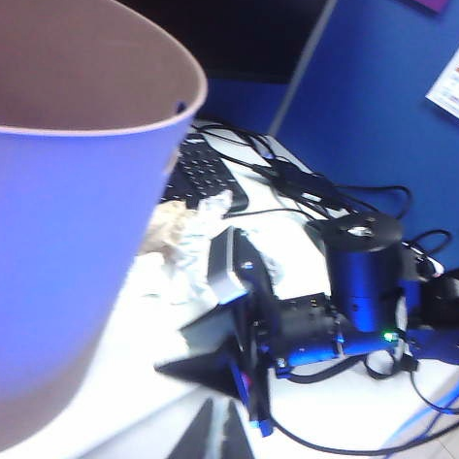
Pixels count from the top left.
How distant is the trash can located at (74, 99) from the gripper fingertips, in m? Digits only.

0.272

